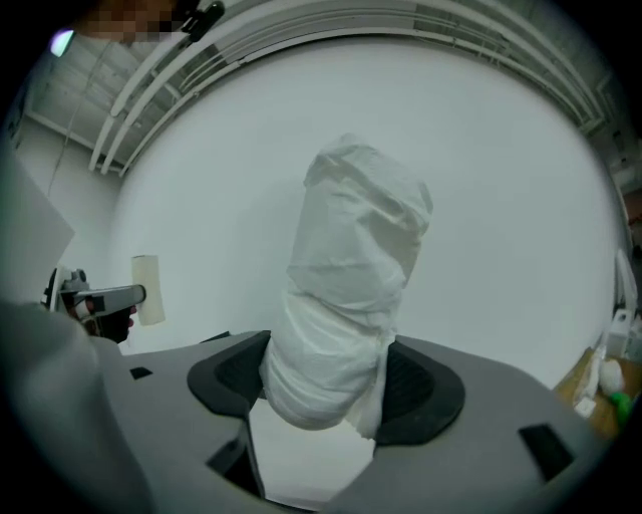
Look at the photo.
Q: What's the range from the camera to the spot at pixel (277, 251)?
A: about 333 millimetres
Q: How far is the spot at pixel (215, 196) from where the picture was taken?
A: about 399 millimetres
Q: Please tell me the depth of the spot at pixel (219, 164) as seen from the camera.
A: about 414 millimetres
